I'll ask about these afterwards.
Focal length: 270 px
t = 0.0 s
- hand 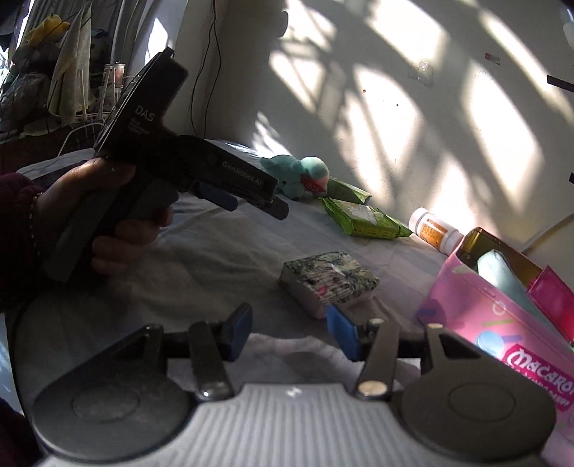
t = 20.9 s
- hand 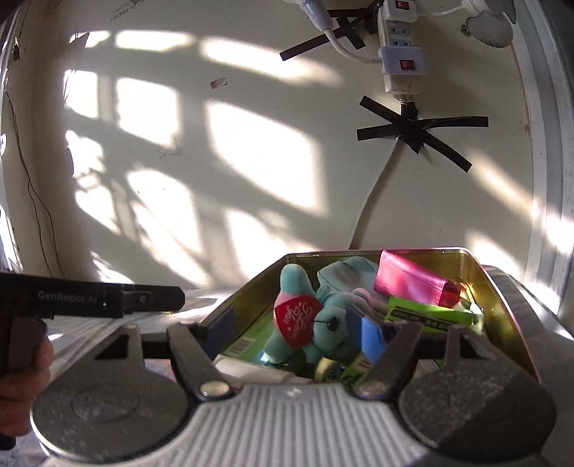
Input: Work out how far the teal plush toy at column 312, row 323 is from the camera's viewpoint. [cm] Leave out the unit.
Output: 23.7
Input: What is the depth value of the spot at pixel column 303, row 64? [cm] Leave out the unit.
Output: 35.9
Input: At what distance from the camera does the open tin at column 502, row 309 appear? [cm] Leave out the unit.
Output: 19.5
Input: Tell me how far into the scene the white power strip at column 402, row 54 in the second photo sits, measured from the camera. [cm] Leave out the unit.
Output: 27.0
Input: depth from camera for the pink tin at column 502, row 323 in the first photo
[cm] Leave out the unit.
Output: 16.7
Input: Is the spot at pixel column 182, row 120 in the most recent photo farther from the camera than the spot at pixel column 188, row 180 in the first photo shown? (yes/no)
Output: Yes
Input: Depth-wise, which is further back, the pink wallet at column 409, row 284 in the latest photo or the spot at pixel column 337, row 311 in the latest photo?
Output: pink wallet at column 409, row 284 in the latest photo
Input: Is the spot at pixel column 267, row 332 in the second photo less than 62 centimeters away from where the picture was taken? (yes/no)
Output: Yes
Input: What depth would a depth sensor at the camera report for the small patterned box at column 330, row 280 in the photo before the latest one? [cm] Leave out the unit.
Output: 21.3
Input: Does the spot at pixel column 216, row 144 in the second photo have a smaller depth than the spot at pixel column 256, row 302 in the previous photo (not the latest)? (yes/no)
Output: No
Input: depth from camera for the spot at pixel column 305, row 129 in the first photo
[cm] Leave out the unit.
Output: 58.3
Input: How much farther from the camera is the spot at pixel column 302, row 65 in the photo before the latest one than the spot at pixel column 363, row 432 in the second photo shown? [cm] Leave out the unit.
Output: 48.4
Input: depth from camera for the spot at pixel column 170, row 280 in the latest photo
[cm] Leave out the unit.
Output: 55.8
